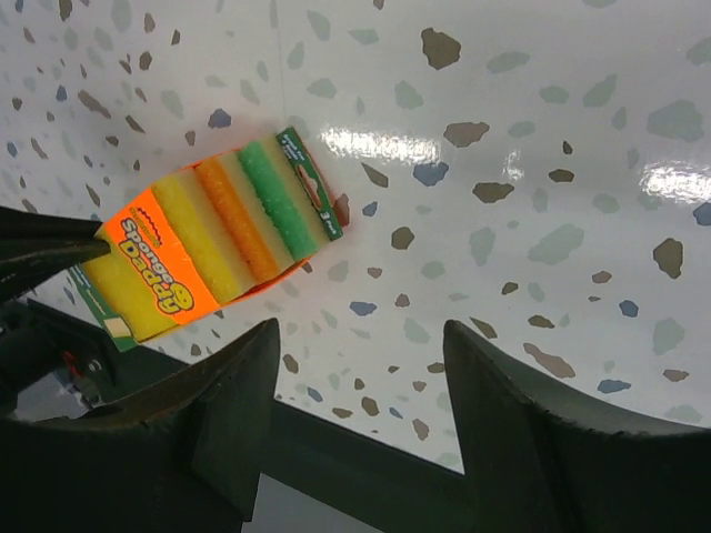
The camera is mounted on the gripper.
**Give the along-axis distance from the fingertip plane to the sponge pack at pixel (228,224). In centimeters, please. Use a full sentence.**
For the fingertips to be even with the sponge pack at pixel (228,224), the arm must advance 8.1 centimeters.

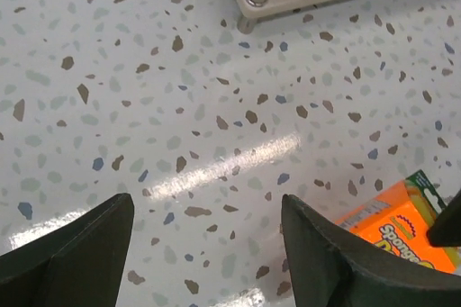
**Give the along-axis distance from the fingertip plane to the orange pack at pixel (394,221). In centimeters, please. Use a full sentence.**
For the fingertips to be even with the orange pack at pixel (394,221), the arm must advance 6.6 centimeters.

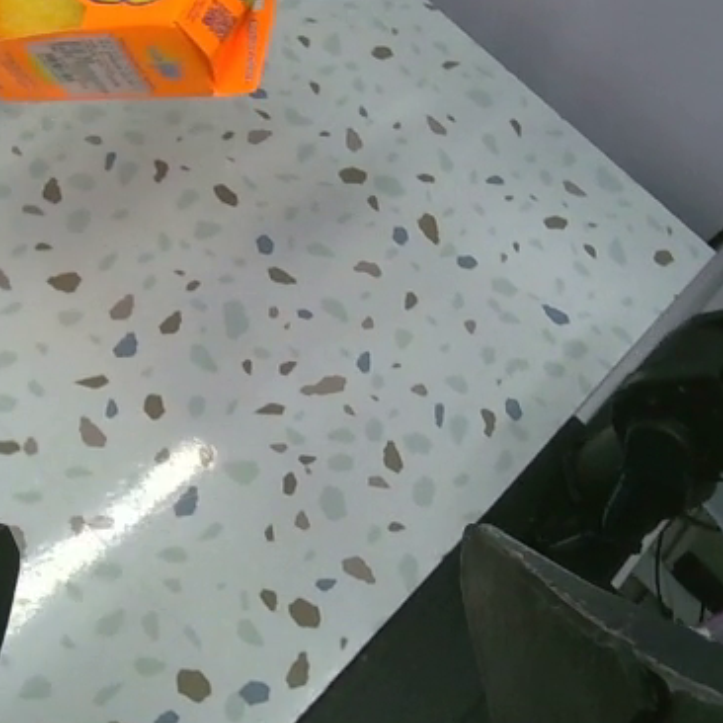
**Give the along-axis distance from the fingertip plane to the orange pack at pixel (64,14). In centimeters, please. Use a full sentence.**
For the fingertips to be even with the orange pack at pixel (64,14), the arm must advance 25.5 centimeters.

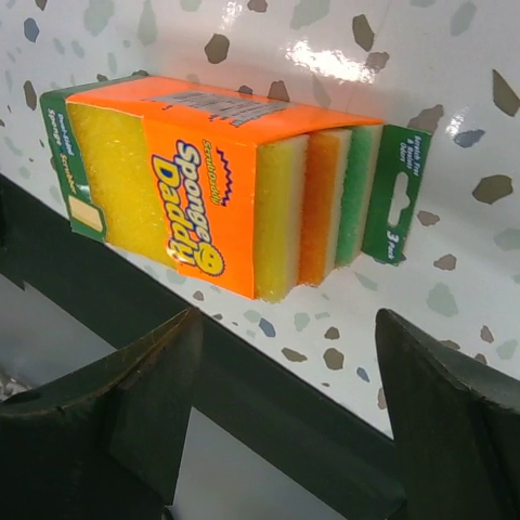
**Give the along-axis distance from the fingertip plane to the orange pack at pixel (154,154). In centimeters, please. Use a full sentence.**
For the fingertips to be even with the orange pack at pixel (154,154), the arm must advance 6.1 centimeters.

